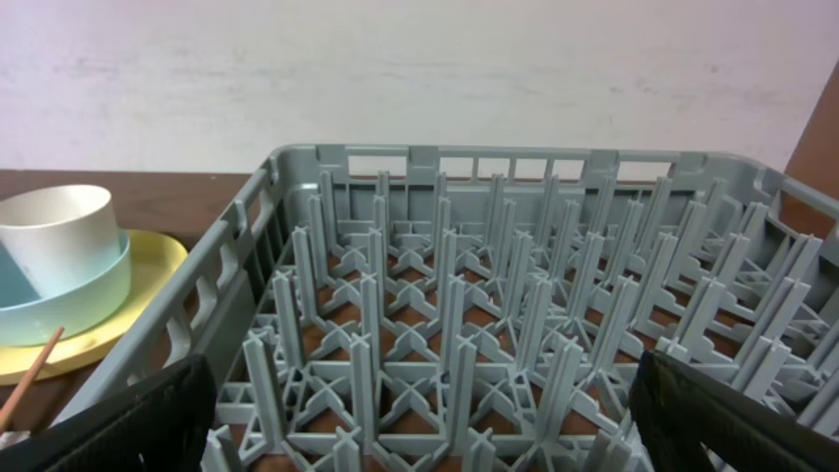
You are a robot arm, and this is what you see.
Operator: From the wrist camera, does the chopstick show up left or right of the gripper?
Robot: To bring the tool in line with the chopstick, nudge it left.
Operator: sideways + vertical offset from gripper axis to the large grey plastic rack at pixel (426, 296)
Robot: The in-plane displacement from the gripper axis to the large grey plastic rack at pixel (426, 296) amounts to 0.8 centimeters to the right and 13.3 centimeters down.
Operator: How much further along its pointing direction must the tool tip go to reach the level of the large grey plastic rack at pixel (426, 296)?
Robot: Projected onto the approach axis, the distance from the fingertips to the large grey plastic rack comes to 24.4 centimeters.
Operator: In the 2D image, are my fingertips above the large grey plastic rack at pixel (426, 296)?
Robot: No.
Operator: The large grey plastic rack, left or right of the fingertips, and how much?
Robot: Seen from the wrist camera, the large grey plastic rack is offset from the fingertips by 0.8 centimeters to the right.
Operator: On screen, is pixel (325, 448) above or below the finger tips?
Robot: In the picture, pixel (325, 448) is below the finger tips.
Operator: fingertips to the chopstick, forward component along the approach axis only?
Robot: Looking down the gripper's axis, the fingertips are behind the chopstick by 12.4 centimeters.
